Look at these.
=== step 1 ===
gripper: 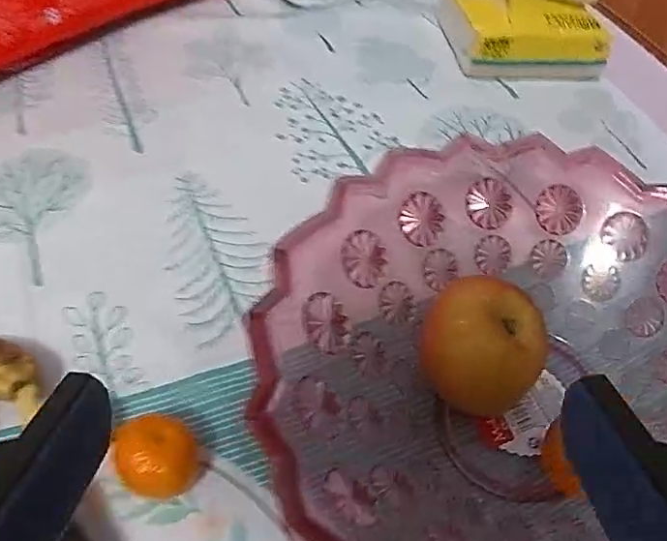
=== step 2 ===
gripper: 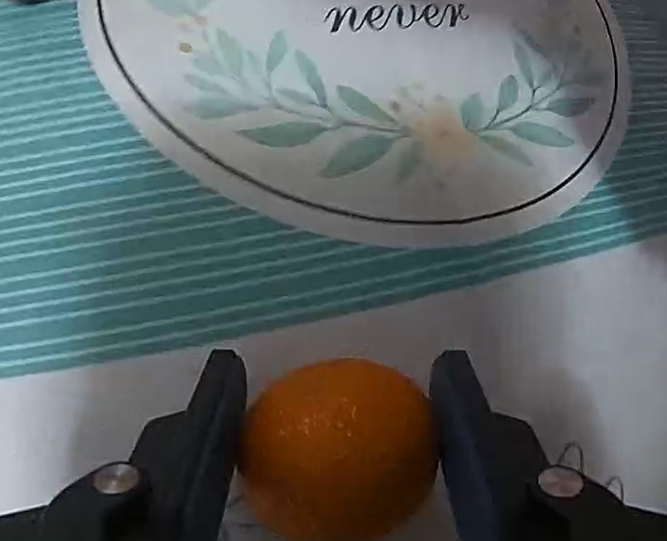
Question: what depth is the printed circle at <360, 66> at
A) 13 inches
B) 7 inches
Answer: B

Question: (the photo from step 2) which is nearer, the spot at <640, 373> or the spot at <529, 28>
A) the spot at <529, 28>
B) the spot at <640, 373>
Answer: B

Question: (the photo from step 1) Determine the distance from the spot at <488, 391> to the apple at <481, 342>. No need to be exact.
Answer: 1 inch.

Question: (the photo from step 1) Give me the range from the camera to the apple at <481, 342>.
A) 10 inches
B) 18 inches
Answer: A

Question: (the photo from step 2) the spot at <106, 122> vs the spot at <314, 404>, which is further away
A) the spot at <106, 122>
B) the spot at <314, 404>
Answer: A

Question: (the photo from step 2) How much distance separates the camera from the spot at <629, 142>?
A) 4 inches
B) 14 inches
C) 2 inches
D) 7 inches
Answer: D

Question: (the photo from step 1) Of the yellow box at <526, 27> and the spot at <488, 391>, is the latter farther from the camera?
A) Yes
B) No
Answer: B

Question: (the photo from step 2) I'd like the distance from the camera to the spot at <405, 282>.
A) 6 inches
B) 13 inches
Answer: A

